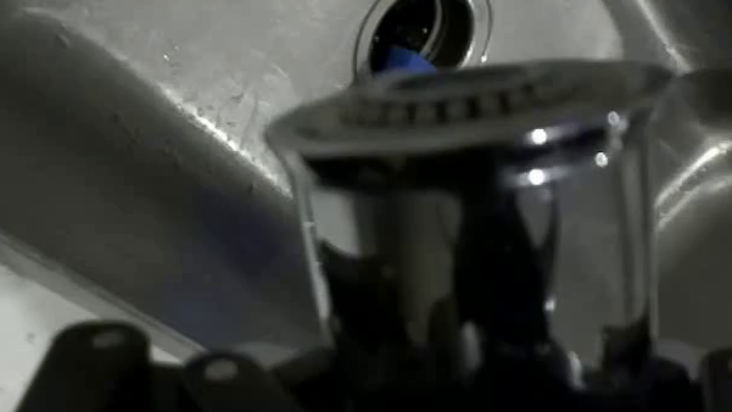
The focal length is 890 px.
Figure out the depth difference between the spot at 106,84 and the closer spot at 636,257
Answer in cm. Format: JSON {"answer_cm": 39.0}
Figure out the depth difference between the spot at 193,115 and the closer spot at 711,410
Answer in cm. Format: JSON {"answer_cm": 45.7}
Figure out the depth difference between the spot at 200,31 and the closer spot at 167,327
Answer in cm. Format: JSON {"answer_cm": 19.4}
Distance of the spot at 45,263 from the lens (cm)? Format: JSON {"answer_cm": 31.1}
Give an estimate of the distance between the spot at 636,257 and the spot at 45,263. Answer in cm. Format: JSON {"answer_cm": 23.8}
